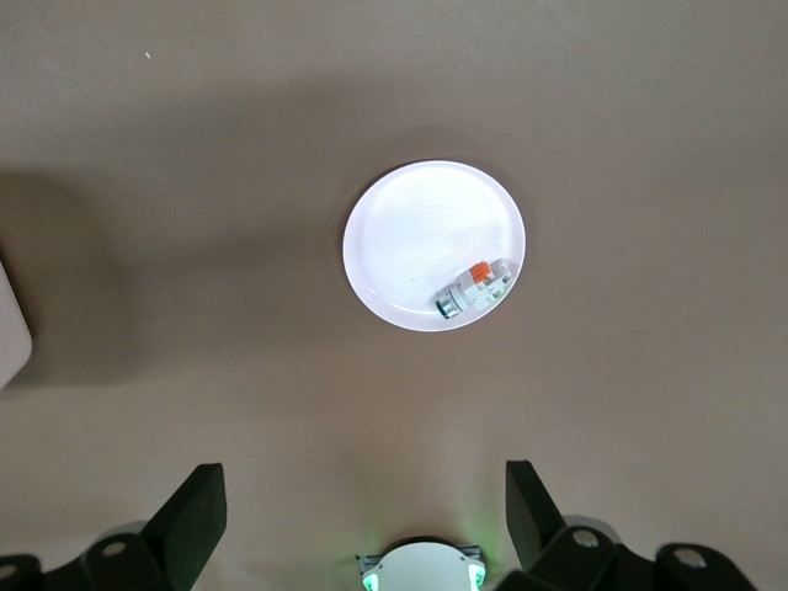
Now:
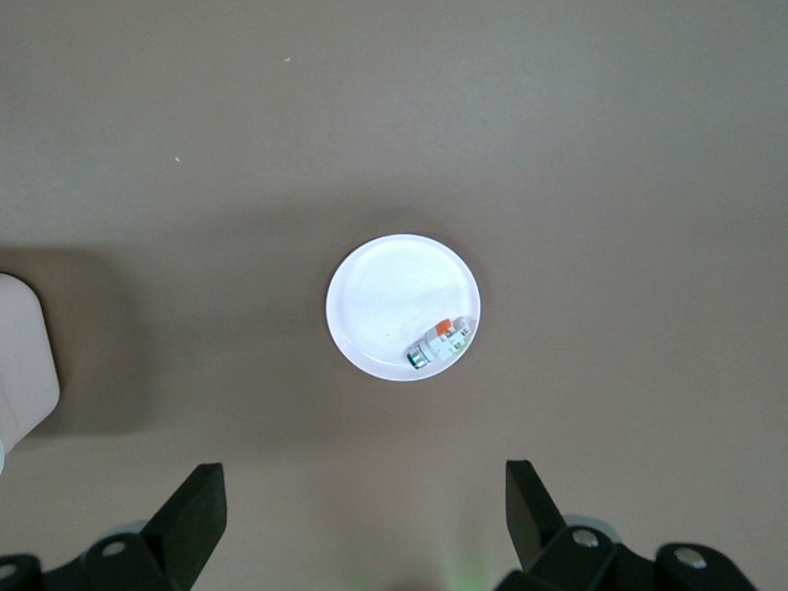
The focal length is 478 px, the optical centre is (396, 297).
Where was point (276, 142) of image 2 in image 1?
[278, 33]
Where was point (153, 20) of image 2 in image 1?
out of view
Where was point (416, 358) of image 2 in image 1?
[447, 307]
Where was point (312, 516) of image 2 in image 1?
[324, 465]
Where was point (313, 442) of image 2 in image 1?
[325, 393]
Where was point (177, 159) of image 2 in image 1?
[148, 54]
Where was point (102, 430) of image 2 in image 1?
[87, 380]
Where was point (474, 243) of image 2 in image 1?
[523, 172]
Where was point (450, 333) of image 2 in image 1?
[488, 280]
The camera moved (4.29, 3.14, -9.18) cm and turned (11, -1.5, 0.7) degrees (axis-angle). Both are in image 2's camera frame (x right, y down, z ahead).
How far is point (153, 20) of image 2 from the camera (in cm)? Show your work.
Match in image 1: out of view, so can't triangulate
Depth ≈ 50.4 cm
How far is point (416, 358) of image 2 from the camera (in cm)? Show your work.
Match in image 1: (447, 307)
Lens distortion: small
Without the rotation = (447, 307) rotated by (-11, 1.5, -0.7) degrees = (462, 400)
Disparity in x = 462 - 416 = 46 px
Pixels from centre = 462 - 396 = 66 px
Depth = (focal length * move right - pixels from centre * move ahead) / disparity = (478 * 4.29 - 66 * (-9.18)) / 46 = (2050.62 - (-605.88)) / 46 = 2656.5 / 46 = 57.8 cm
